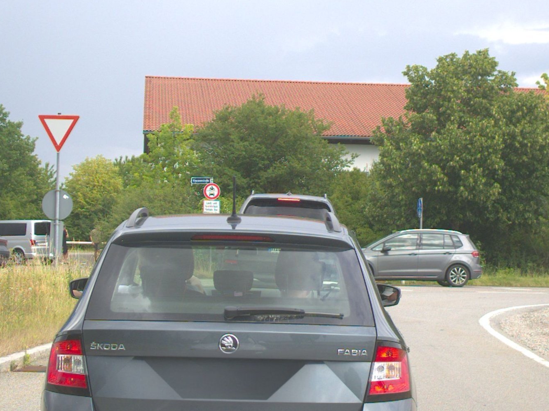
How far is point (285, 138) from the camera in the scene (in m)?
57.7

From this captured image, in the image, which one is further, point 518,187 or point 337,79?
point 337,79

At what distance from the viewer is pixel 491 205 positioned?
5052 cm

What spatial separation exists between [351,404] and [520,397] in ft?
22.8

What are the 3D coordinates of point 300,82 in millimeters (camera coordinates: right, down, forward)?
(1437, -6843, 79186)

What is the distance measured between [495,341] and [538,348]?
0.54m

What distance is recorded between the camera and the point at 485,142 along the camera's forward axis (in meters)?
49.6

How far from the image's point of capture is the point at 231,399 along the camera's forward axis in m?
5.48

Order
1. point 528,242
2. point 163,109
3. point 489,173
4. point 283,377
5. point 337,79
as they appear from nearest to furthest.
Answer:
point 283,377
point 489,173
point 528,242
point 163,109
point 337,79

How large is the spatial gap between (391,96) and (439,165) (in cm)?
2723

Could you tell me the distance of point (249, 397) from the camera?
18.2 feet

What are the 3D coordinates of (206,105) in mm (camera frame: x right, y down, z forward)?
(-3441, -5045, 71451)

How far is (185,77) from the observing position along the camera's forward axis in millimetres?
79193

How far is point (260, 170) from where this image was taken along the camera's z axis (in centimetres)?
5780

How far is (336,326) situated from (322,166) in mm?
50729

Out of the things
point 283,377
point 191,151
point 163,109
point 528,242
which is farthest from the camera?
point 163,109

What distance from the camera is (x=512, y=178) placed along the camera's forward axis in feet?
166

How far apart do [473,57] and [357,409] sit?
155 ft

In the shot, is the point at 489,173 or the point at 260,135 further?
the point at 260,135

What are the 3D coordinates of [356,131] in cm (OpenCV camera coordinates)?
(388, -349, 6694)

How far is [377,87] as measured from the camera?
78.9m

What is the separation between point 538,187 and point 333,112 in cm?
2191

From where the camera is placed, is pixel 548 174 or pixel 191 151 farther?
pixel 191 151
